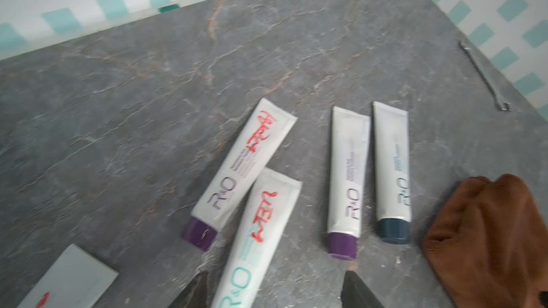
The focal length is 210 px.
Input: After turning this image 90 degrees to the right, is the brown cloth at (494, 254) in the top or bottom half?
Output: Bottom
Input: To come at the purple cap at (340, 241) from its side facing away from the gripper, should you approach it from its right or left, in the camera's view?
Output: Right
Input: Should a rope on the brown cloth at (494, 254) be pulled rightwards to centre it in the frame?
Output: No
